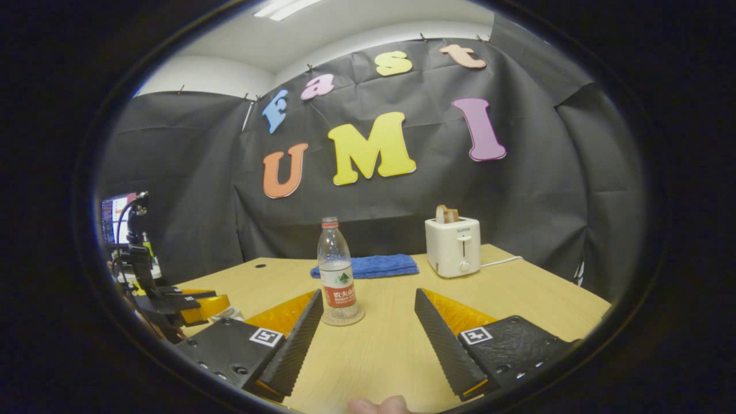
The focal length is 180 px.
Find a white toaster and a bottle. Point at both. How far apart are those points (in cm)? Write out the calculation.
White toaster: at (453, 237), depth ≈ 41.1 cm
Bottle: at (333, 253), depth ≈ 31.1 cm
Difference across the image ≈ 26.4 cm
Depth difference = 41.1 − 31.1 = 10.0 cm
Straight-line distance = √(difference across the image² + depth difference²) = √(26.4² + 10.0²) = 28.2 cm
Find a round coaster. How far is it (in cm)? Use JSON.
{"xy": [338, 322], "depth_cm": 28.8}
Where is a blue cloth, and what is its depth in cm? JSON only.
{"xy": [374, 266], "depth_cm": 54.6}
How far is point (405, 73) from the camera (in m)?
0.659
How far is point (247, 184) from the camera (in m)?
0.993
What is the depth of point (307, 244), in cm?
81.7
